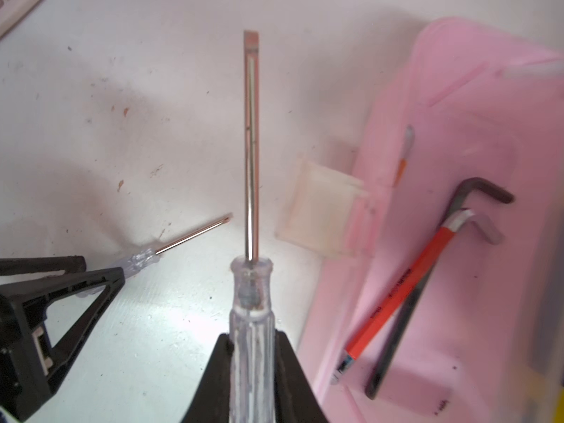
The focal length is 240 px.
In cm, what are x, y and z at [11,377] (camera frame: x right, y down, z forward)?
(-14.1, 8.2, 10.5)

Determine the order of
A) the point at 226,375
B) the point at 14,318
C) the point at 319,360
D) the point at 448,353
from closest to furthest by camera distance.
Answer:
the point at 226,375
the point at 14,318
the point at 319,360
the point at 448,353

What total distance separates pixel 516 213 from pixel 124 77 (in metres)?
0.37

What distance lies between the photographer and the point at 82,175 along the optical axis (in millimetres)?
193

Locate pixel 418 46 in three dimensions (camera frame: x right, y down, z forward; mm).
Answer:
(84, -97, 161)

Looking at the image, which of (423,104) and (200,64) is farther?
(423,104)

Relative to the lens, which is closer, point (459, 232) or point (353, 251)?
point (353, 251)

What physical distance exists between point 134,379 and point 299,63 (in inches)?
12.09

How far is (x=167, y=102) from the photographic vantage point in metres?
0.21

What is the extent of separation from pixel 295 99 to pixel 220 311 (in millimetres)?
192

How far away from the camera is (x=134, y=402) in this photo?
19.4 centimetres

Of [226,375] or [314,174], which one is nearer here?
[226,375]

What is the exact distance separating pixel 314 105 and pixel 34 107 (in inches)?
10.23

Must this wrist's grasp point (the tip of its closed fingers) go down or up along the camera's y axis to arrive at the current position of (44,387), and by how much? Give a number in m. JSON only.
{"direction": "down", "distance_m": 0.043}

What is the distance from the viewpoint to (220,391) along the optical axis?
60 millimetres

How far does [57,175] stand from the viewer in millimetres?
190

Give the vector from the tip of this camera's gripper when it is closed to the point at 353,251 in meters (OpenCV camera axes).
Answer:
(0.057, -0.027, 0.058)

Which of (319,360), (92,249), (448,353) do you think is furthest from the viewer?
(448,353)

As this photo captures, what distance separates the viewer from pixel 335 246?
0.504ft

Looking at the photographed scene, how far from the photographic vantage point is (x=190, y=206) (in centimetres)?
20.5

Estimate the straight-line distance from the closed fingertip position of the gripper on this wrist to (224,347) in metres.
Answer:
0.02

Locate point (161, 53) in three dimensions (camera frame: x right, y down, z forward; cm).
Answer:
(-11.3, -13.8, 20.6)

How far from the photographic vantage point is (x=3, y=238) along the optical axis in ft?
0.60

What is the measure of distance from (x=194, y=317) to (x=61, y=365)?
0.09 m

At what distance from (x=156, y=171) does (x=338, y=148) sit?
167 mm

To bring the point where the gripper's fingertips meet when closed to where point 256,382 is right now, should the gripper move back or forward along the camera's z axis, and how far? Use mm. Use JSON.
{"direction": "back", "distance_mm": 26}

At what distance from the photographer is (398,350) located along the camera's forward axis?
8.88 inches
